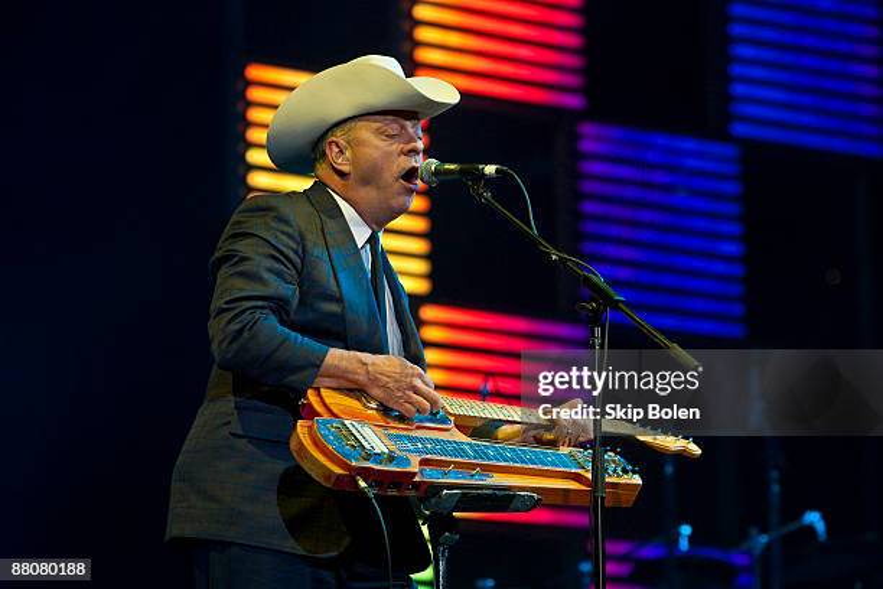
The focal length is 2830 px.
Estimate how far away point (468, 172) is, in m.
7.582
